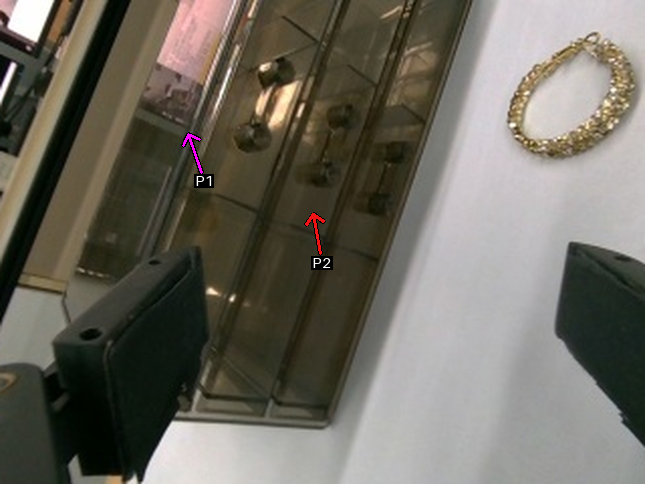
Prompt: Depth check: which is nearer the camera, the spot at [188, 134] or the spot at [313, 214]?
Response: spot at [188, 134]

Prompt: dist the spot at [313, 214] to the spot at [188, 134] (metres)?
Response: 0.058

